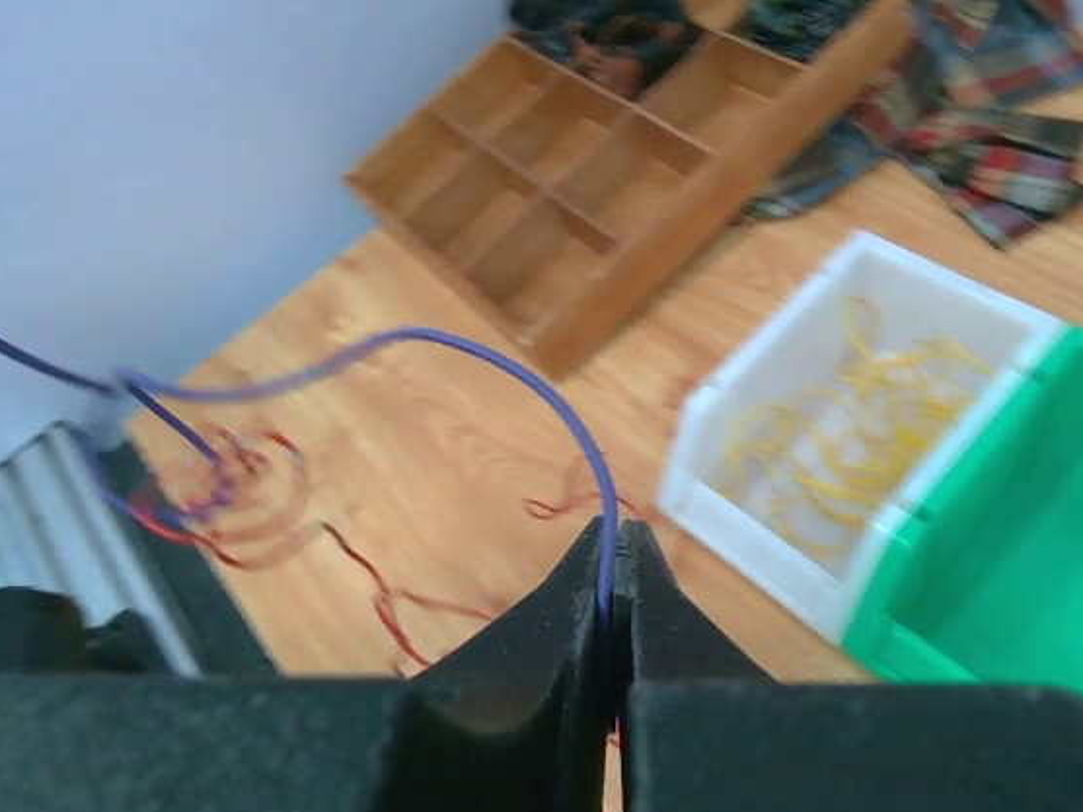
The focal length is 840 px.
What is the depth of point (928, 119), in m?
0.583
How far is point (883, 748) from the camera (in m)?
0.032
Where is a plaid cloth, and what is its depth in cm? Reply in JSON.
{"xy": [998, 55], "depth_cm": 60.2}
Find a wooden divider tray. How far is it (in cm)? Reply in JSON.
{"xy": [556, 187], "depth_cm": 56.6}
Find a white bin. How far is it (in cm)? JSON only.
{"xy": [933, 304], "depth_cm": 43.5}
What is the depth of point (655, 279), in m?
0.550
